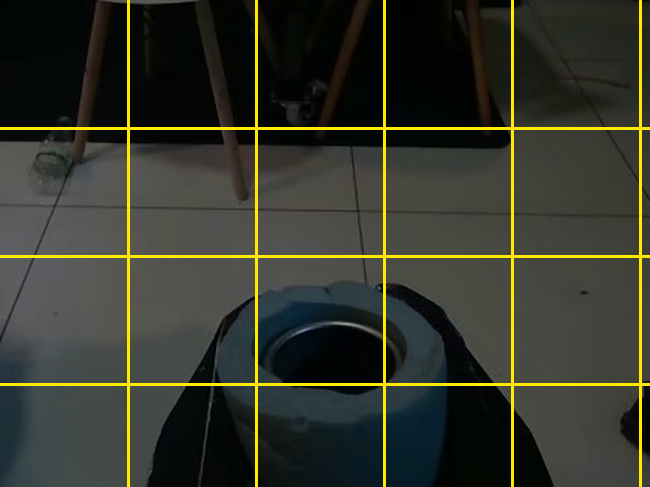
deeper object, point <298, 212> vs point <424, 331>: point <298, 212>
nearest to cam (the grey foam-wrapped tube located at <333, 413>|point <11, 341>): grey foam-wrapped tube located at <333, 413>
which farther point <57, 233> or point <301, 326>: point <57, 233>
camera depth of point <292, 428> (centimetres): 6.1
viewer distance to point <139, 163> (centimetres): 119.8
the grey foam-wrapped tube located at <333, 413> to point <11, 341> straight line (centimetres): 98.9
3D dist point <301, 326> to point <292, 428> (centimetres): 1.4
